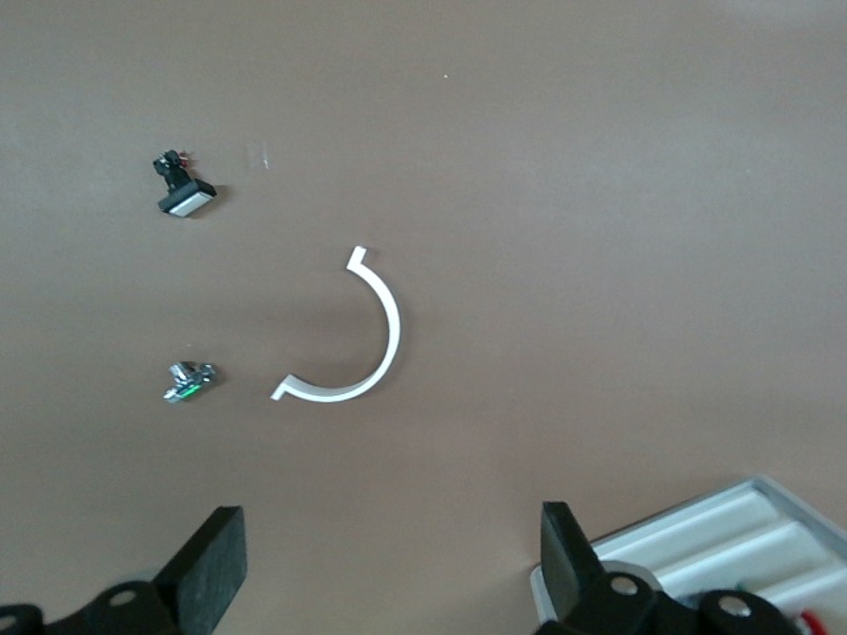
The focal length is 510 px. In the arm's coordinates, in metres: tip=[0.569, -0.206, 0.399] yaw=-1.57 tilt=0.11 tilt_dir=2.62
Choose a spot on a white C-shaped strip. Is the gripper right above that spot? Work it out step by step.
White C-shaped strip: at (293, 384)
Where the gripper would land: (438, 313)
Offset right in the picture ≈ -0.162 m
Offset up in the picture ≈ -0.076 m
Picture right, in the arm's axes = (cos(yaw), sin(yaw)) = (cos(-1.57), sin(-1.57)) = (0.001, -1.000)
Picture up, in the arm's axes = (-sin(yaw), cos(yaw)) = (1.000, 0.001)
Move = offset right × picture right + offset up × picture up = -0.162 × (0.001, -1.000) + (-0.076) × (1.000, 0.001) = (-0.076, 0.162) m
Goal = tip + move = (0.569, -0.206) + (-0.076, 0.162) = (0.493, -0.044) m
Length of the move = √((-0.076)² + 0.162²) = 0.179 m
Lined up (within 0.02 m)? 0.179 ≥ 0.02, so no
